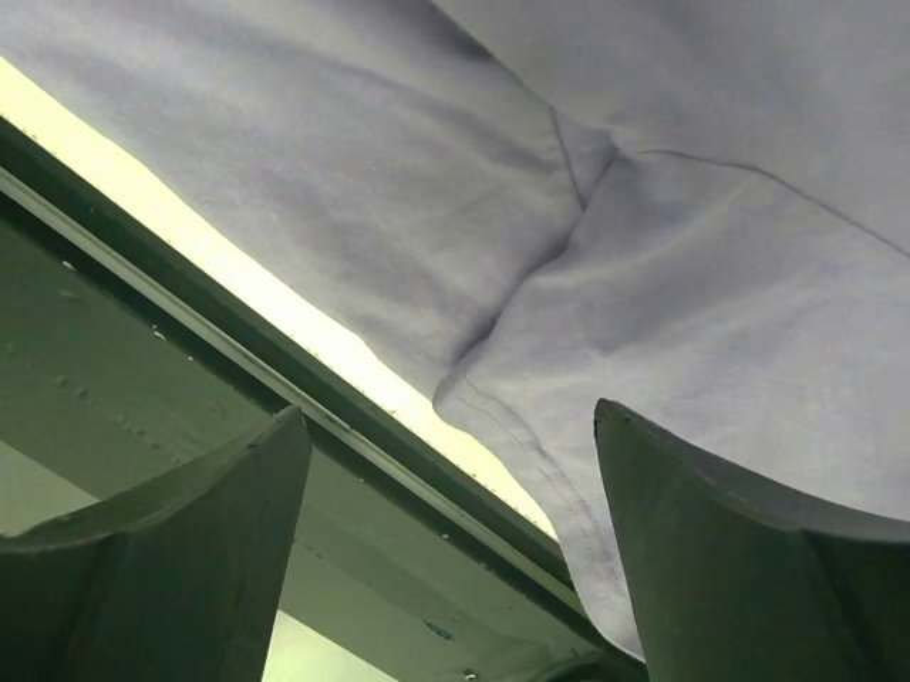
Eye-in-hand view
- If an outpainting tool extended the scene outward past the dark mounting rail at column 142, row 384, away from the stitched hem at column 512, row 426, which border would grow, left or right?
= left
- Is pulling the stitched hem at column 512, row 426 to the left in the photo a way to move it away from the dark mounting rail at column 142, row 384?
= no
